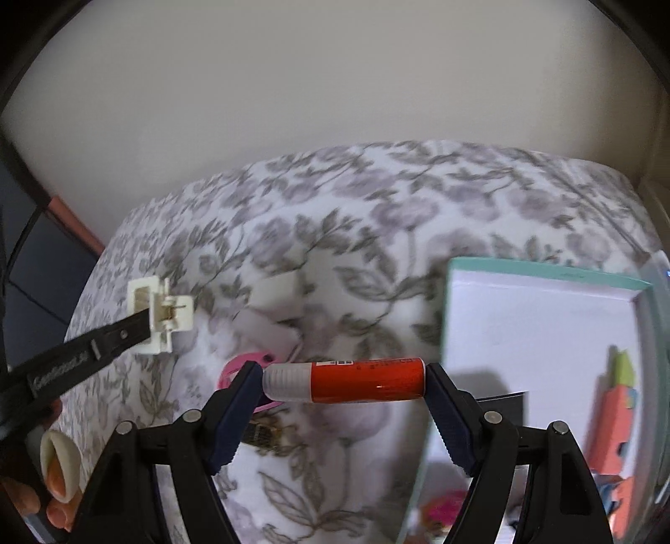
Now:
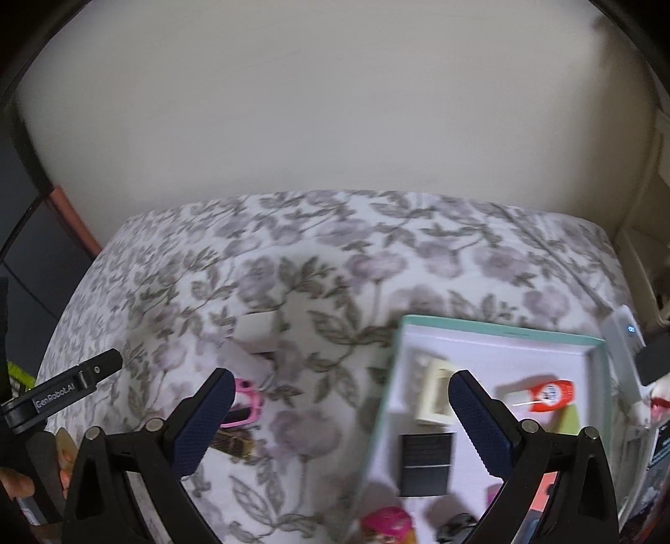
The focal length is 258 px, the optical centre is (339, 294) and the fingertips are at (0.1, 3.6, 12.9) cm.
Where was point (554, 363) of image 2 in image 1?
[607, 309]
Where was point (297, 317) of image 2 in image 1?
[323, 276]
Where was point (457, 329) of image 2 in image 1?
[510, 272]
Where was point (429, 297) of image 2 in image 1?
[470, 242]
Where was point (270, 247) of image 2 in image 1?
[283, 207]
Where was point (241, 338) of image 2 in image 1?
[260, 305]
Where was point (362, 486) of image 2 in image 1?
[422, 469]
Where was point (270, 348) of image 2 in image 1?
[294, 314]
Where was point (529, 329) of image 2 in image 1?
[583, 271]
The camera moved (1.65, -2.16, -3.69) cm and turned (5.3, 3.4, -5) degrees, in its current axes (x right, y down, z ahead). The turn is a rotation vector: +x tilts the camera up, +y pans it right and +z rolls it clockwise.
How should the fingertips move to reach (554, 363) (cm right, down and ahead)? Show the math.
In image 1: (607, 309)
Lens distortion: too large to triangulate
Depth ~ 18.4 cm
Right of the camera ~ 21.4 cm
Down from the camera ~ 6.8 cm
Offset = (right, down, depth) - fingertips = (21.4, 6.8, 18.4) - (0.1, 3.6, 12.9) = (21.3, 3.2, 5.5) cm
If I closed now, would that point be between the fingertips? no
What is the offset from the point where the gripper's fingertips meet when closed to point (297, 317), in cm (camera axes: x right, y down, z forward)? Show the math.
In image 1: (323, 276)
Lens distortion: small
Corrected for the turn = (323, 276) rotated by (-5.3, -3.4, 5) degrees = (308, 298)
Parallax in y = 298 - 317 = -19 px
Pixels from centre = 298 - 294 = 4 px
Depth = (focal length * move down - pixels from centre * move ahead) / parallax = (258 * (-2.16) - 4 * (-3.69)) / (-19) = (-557.28 - (-14.76)) / (-19) = -542.52 / (-19) = 28.6 cm
Right of the camera = (x - centre x) * depth / focal length = (297 - 339) * 28.6 / 258 = -4.7 cm
Down from the camera = (y - centre y) * depth / focal length = (317 - 294) * 28.6 / 258 = 2.5 cm
Offset = (right, down, depth) - fingertips = (-4.7, 2.5, 28.6) - (0.1, 3.6, 12.9) = (-4.8, -1.1, 15.7) cm
If I closed now, would that point be between the fingertips? no
